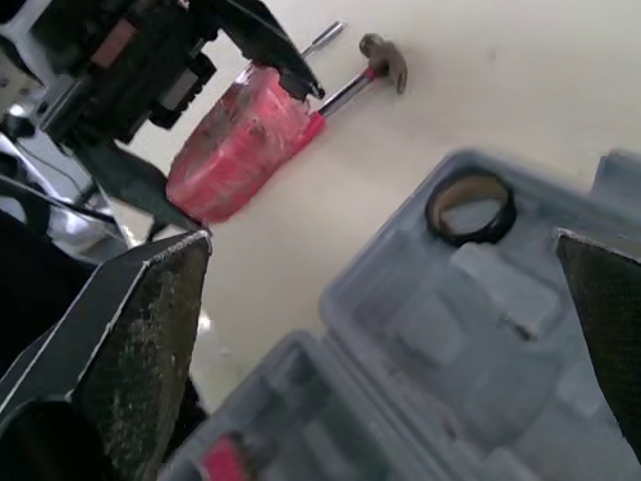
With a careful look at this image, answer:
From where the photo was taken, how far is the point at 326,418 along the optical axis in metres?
0.233

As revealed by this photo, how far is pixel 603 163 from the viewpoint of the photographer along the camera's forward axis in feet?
0.671

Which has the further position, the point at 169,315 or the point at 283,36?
the point at 283,36

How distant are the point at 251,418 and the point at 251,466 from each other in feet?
0.076

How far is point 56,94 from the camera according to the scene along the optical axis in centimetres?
18.3

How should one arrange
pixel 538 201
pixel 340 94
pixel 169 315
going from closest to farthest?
pixel 169 315, pixel 538 201, pixel 340 94

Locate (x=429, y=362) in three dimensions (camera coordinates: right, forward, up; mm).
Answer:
(47, 217, -52)

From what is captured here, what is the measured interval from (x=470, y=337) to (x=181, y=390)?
0.516ft

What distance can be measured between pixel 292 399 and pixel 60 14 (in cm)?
19.0

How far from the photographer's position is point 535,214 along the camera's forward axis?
22.7 centimetres

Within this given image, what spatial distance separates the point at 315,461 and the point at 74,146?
0.540 feet

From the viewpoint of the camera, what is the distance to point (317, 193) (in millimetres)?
337

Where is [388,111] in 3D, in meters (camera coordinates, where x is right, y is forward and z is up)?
(0.047, 0.344, 0.089)

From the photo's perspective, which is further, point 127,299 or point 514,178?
point 514,178

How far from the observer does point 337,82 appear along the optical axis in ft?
1.320

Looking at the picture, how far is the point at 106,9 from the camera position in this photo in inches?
7.00

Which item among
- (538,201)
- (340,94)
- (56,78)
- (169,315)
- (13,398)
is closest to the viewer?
(13,398)

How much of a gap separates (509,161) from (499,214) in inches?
1.19

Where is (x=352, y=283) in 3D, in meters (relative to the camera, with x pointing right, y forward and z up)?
(0.016, 0.261, -0.022)

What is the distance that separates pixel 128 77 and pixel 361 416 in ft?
0.547

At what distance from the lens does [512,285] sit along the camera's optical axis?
0.212m

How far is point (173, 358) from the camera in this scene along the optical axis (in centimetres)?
8.2
